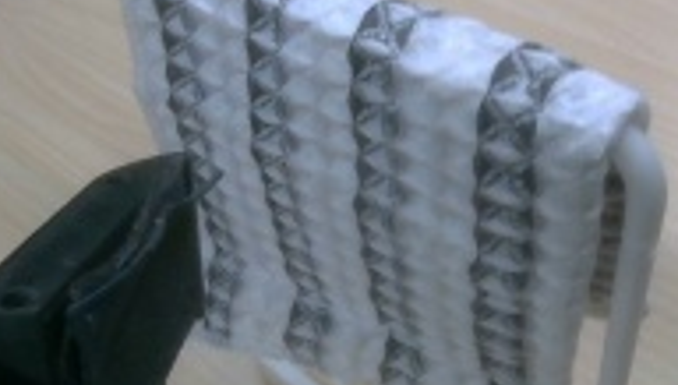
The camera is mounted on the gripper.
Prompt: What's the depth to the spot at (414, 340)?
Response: 228 mm

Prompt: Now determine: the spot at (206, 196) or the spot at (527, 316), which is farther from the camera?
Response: the spot at (206, 196)

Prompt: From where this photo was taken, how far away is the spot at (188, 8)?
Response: 195 mm

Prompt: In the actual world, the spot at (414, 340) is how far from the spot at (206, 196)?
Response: 78 mm

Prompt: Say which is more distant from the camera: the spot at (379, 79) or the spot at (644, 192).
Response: the spot at (379, 79)

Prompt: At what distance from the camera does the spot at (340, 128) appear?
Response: 177 mm

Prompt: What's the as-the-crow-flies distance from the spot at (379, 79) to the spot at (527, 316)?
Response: 67 mm

